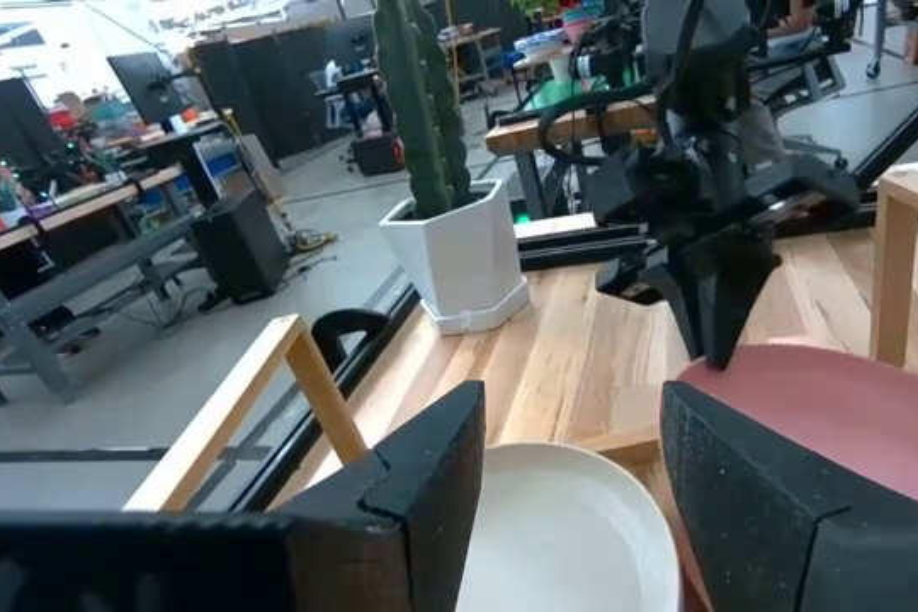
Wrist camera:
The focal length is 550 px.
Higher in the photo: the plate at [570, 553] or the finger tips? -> the finger tips
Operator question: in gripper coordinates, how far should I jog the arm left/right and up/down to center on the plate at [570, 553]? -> right: 1.4 cm / down: 20.1 cm
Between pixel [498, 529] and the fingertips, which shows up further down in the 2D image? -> pixel [498, 529]
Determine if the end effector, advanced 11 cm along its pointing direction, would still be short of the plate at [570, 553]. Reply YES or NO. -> YES
